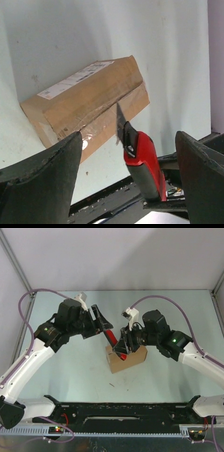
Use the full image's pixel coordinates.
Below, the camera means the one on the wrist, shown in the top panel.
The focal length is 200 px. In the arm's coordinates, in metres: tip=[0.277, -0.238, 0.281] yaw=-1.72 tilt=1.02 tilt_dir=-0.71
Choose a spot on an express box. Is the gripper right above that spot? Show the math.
Express box: pixel (88, 103)
Spot straight below the gripper: (128, 134)
Gap right in the picture ≈ 0.050 m, ignoring height (the point only appears left of the landing spot because of the viewpoint)
Gap up in the picture ≈ 0.017 m
Picture right, in the arm's axes = (cos(yaw), sin(yaw)) = (cos(-1.72), sin(-1.72)) = (-0.149, -0.989)
Picture up, in the arm's axes = (-sin(yaw), cos(yaw)) = (0.989, -0.149)
Move = gap right * picture right + gap up * picture up = 0.050 * (-0.149, -0.989) + 0.017 * (0.989, -0.149) = (0.009, -0.052) m
New position = tip + move = (0.277, -0.238) + (0.009, -0.052) = (0.286, -0.290) m
Length of the move = sqrt(0.009^2 + (-0.052)^2) = 0.053 m
Lined up (within 0.02 m)? 0.053 >= 0.02, so no
